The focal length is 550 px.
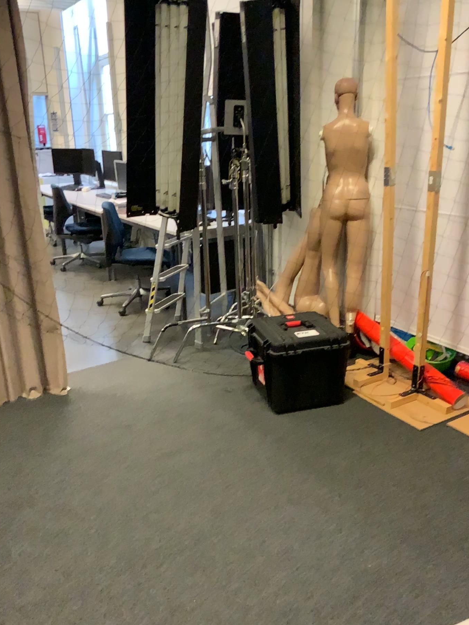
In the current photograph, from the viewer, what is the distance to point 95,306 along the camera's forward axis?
4.71 metres

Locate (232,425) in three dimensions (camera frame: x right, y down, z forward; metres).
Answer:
(-0.01, 0.60, 2.91)

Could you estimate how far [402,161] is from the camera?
324 centimetres

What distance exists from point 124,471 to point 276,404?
89cm

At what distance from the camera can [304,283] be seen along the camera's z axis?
13.1ft

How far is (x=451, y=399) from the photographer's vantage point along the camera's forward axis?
2984 millimetres

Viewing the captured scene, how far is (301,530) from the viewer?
2.13 metres

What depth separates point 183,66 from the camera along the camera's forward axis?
321 cm

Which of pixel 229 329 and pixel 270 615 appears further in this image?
pixel 229 329

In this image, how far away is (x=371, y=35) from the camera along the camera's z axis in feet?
10.9

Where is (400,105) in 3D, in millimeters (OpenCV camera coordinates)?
(987, -1235, 3273)

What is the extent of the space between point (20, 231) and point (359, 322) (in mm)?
2118

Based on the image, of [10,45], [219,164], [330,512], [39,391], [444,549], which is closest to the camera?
[444,549]

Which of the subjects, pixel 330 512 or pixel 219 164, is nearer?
pixel 330 512

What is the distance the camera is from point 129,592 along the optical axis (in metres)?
1.86

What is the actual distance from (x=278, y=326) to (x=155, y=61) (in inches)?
69.2

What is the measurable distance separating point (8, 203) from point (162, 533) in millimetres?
1902

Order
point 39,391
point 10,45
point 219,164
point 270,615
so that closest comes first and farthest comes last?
point 270,615 < point 10,45 < point 39,391 < point 219,164

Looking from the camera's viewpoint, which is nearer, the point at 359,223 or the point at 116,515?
the point at 116,515

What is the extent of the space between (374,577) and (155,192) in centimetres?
261

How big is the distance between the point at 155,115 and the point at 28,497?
231cm

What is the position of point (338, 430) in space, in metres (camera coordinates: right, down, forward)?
(0.53, 0.61, 2.83)

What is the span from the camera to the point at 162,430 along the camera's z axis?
287 cm
